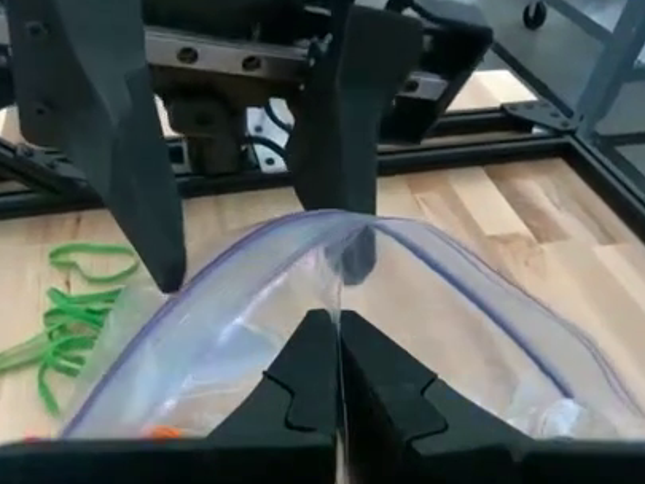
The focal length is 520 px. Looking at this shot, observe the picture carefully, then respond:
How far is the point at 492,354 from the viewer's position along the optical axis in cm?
37.9

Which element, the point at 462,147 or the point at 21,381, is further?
the point at 462,147

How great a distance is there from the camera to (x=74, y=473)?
0.111ft

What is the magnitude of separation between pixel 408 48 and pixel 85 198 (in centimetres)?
36.9

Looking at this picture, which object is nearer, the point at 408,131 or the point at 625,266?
the point at 408,131

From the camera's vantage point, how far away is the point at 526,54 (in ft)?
7.720

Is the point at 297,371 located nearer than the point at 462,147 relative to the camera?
Yes

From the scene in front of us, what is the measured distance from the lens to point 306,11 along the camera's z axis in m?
0.158

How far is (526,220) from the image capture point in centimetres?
49.0

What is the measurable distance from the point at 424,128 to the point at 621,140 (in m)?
2.042

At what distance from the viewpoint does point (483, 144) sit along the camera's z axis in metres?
0.545

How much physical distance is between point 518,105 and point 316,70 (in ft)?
1.631

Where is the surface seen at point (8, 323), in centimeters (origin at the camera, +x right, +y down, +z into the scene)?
(-22.7, 5.9, 36.0)

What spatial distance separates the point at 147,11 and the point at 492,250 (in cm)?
37.6

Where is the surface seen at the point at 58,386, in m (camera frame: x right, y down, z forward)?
(-0.175, 0.096, 0.332)

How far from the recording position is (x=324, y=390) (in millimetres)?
71

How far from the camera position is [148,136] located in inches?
4.30

